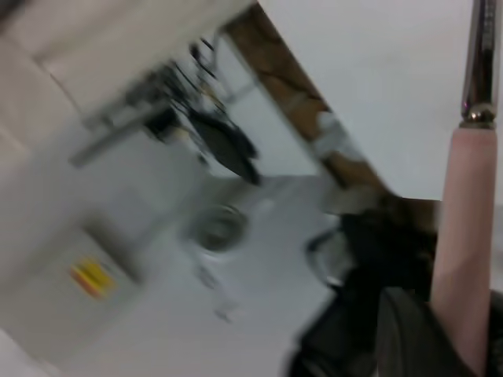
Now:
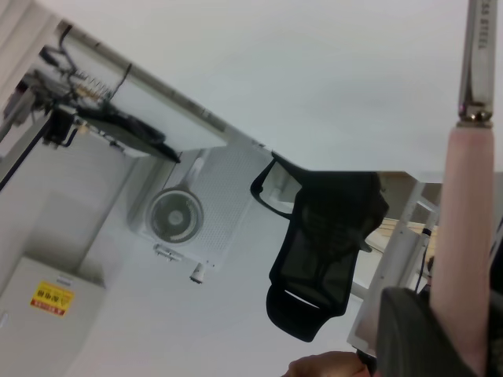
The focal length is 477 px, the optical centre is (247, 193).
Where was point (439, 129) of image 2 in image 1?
out of view
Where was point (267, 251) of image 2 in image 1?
[295, 314]
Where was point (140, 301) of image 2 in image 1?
[162, 312]
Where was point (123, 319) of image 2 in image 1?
[141, 322]
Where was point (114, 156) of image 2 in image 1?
[193, 171]
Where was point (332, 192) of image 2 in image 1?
[381, 273]
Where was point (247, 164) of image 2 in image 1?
[308, 223]
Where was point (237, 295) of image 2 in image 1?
[252, 345]
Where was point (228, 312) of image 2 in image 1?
[237, 357]
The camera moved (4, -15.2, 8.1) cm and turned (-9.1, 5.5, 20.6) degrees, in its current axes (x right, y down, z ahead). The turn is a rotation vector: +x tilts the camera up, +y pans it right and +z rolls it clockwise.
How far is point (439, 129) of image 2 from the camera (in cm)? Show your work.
Match in image 1: out of view, so can't triangulate
Estimated depth ~ 38.5 cm
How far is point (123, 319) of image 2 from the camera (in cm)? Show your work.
Match in image 1: (141, 322)
Lens distortion: small
With the camera's turn undone = (141, 322) rotated by (9.1, -5.5, -20.6) degrees = (136, 283)
Disparity in y = 283 - 319 = -36 px
Pixels from centre = 283 - 193 = 90 px
Depth = (focal length * move down - pixels from centre * move ahead) / disparity = (477 * (-15.2) - 90 * 8.1) / (-36) = (-7250.4 - 729) / (-36) = -7979.4 / (-36) = 221.6 cm
